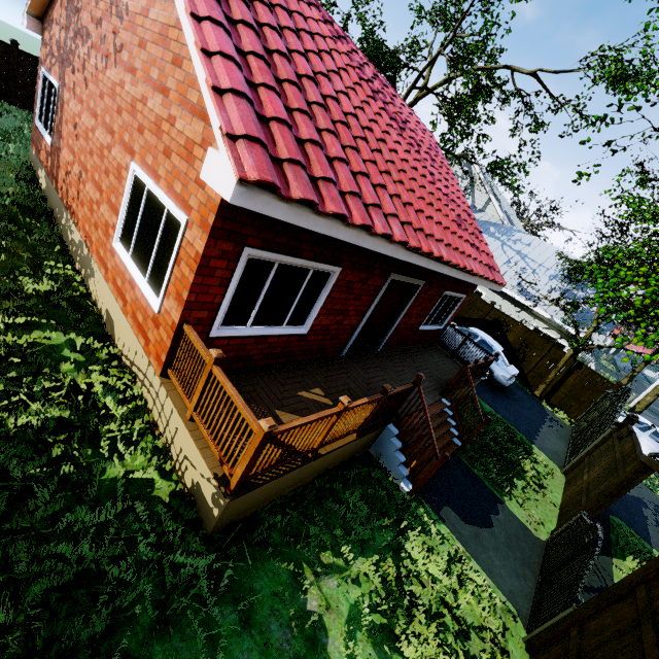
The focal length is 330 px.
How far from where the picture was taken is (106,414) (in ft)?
14.8

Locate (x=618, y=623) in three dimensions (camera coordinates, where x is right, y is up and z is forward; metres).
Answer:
(3.29, -3.35, 3.75)

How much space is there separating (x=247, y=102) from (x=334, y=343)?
477cm

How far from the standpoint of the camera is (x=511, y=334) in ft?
55.8

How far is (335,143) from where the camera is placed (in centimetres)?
454

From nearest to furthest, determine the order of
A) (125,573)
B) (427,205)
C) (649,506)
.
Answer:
(125,573) → (427,205) → (649,506)

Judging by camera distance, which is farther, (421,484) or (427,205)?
(427,205)

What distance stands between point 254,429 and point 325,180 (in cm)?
293

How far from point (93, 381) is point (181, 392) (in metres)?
1.47

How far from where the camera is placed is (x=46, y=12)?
26.6 feet

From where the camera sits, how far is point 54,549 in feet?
10.0

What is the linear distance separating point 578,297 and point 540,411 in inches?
295

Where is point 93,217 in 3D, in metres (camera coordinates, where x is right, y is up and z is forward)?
(-4.41, 2.09, 6.15)

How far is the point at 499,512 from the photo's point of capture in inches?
277

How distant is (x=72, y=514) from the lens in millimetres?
3324

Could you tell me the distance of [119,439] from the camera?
431 cm

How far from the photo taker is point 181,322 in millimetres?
4219

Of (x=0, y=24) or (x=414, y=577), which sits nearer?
(x=414, y=577)

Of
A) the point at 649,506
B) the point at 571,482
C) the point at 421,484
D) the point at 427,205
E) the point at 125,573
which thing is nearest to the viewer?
the point at 125,573

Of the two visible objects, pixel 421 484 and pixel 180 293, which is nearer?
pixel 180 293

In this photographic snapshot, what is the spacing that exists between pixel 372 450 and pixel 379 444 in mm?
228

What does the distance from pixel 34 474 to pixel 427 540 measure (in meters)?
5.51

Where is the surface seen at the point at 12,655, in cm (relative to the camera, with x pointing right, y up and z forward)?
(-242, -249, 251)
